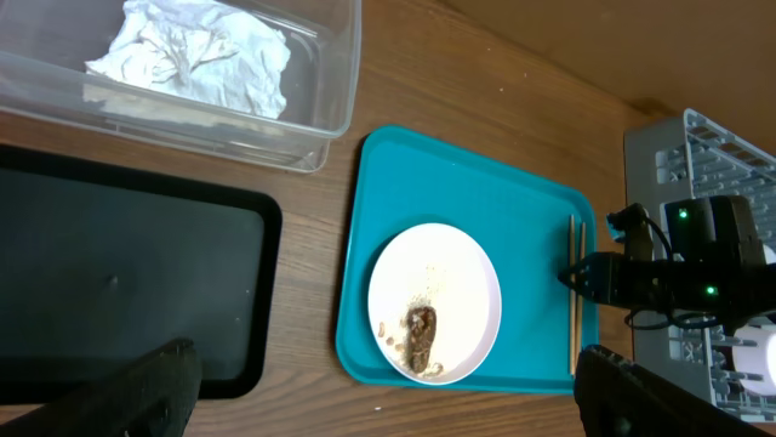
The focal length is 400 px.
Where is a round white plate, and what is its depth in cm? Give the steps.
Location: (434, 261)
Opposite edges: (435, 223), (435, 384)
Apparent size = 384 - 223 = 161 px
Physical size ≈ 18.6 cm
Depth = focal length × physical size / apparent size = 400 × 18.6 / 161 = 46.2 cm
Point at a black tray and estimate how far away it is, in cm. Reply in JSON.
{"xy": [138, 249], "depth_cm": 35.6}
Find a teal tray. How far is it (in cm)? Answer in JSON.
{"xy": [429, 182], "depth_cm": 51.5}
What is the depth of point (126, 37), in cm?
35.8
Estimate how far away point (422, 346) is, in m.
0.443
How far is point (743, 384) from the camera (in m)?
0.643
